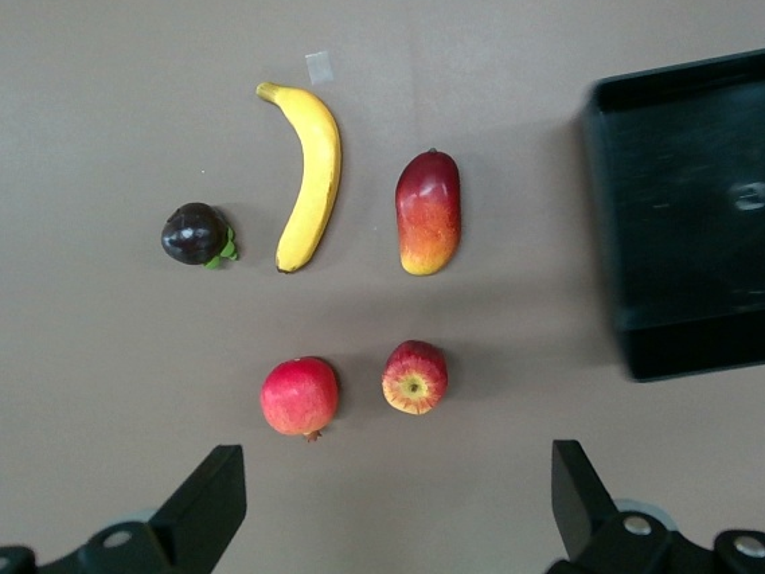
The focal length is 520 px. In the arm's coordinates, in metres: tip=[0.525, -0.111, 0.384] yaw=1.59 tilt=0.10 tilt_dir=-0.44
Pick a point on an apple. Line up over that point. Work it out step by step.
Apple: at (417, 371)
Spot straight below the gripper: (439, 258)
Gap right in the image ≈ -0.023 m
Gap up in the image ≈ -0.110 m
Image right, in the arm's axes = (cos(yaw), sin(yaw)) = (cos(1.59), sin(1.59)) = (-0.019, 1.000)
Image up, in the arm's axes = (-sin(yaw), cos(yaw)) = (-1.000, -0.019)
Move = gap right × image right + gap up × image up = -0.023 × (-0.019, 1.000) + (-0.110) × (-1.000, -0.019) = (0.110, -0.021) m
New position = tip + move = (0.525, -0.111) + (0.110, -0.021) = (0.635, -0.132) m
Length of the move = √(0.110² + (-0.021)²) = 0.112 m
Lined up already (within 0.02 m)? 0.112 ≥ 0.02, so no
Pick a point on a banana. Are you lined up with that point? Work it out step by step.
Banana: at (303, 109)
Spot straight below the gripper: (439, 258)
Gap right in the image ≈ -0.129 m
Gap up in the image ≈ 0.147 m
Image right, in the arm's axes = (cos(yaw), sin(yaw)) = (cos(1.59), sin(1.59)) = (-0.019, 1.000)
Image up, in the arm's axes = (-sin(yaw), cos(yaw)) = (-1.000, -0.019)
Move = gap right × image right + gap up × image up = -0.129 × (-0.019, 1.000) + 0.147 × (-1.000, -0.019) = (-0.145, -0.132) m
New position = tip + move = (0.525, -0.111) + (-0.145, -0.132) = (0.380, -0.243) m
Length of the move = √((-0.145)² + (-0.132)²) = 0.196 m
Lined up (within 0.02 m)? 0.196 ≥ 0.02, so no
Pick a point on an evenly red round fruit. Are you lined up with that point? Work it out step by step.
Evenly red round fruit: at (300, 391)
Spot straight below the gripper: (439, 258)
Gap right in the image ≈ -0.141 m
Gap up in the image ≈ -0.129 m
Image right, in the arm's axes = (cos(yaw), sin(yaw)) = (cos(1.59), sin(1.59)) = (-0.019, 1.000)
Image up, in the arm's axes = (-sin(yaw), cos(yaw)) = (-1.000, -0.019)
Move = gap right × image right + gap up × image up = -0.141 × (-0.019, 1.000) + (-0.129) × (-1.000, -0.019) = (0.132, -0.139) m
New position = tip + move = (0.525, -0.111) + (0.132, -0.139) = (0.657, -0.250) m
Length of the move = √(0.132² + (-0.139)²) = 0.192 m
Lined up (within 0.02 m)? 0.192 ≥ 0.02, so no
